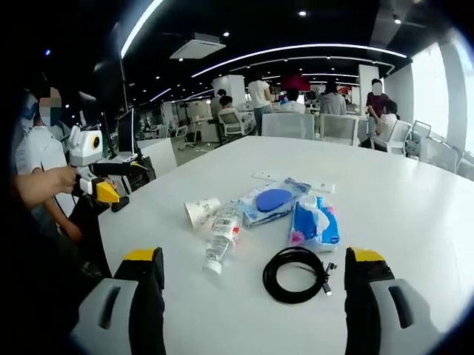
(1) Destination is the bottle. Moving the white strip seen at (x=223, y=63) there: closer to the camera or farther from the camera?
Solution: Closer
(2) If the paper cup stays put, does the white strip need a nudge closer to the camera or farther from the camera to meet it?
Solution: Closer
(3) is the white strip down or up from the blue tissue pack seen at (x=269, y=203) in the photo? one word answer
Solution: Up
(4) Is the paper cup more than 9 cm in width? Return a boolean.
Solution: False
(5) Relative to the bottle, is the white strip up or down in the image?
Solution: Up
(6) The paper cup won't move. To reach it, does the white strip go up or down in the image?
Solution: Down
